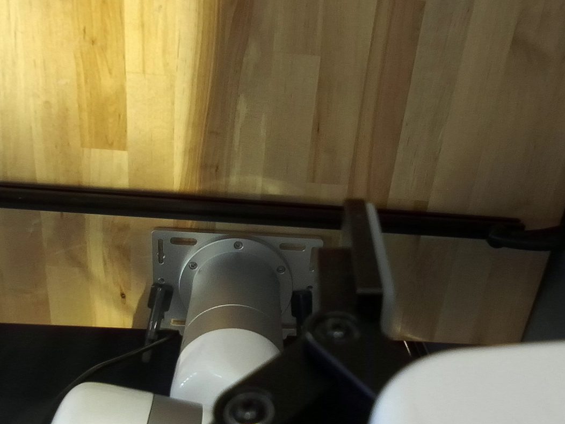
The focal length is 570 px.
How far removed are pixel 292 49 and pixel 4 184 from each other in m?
0.322

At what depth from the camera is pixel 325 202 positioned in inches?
24.14

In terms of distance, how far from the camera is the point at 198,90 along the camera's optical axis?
0.559 metres

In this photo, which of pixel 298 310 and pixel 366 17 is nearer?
pixel 366 17

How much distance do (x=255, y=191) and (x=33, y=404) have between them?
56.0 centimetres

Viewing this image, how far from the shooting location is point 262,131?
22.77 inches

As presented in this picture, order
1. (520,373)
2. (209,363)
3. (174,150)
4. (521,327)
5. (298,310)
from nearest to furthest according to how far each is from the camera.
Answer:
(520,373)
(209,363)
(174,150)
(298,310)
(521,327)

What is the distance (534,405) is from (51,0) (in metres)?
0.553

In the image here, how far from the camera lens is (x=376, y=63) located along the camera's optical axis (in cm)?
55.6

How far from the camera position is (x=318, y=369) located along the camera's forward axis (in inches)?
3.89

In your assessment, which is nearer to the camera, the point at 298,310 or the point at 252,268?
the point at 252,268

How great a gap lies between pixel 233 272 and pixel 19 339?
655mm

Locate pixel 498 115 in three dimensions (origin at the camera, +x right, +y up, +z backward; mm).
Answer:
(223, 99, -584)

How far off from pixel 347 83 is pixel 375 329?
48.7 cm

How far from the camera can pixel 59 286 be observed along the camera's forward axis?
63.8cm

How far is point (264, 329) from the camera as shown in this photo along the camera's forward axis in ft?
1.622

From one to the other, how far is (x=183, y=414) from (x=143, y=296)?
296mm

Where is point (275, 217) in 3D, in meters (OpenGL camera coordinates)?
(-0.007, -0.007, -0.598)

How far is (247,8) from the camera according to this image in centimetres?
53.1

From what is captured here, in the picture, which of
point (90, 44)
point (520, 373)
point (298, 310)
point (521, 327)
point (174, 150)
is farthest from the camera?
point (521, 327)

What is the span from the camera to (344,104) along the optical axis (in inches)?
22.48

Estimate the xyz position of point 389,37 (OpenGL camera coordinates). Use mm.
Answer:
(102, 167, -548)

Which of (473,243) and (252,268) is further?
(473,243)
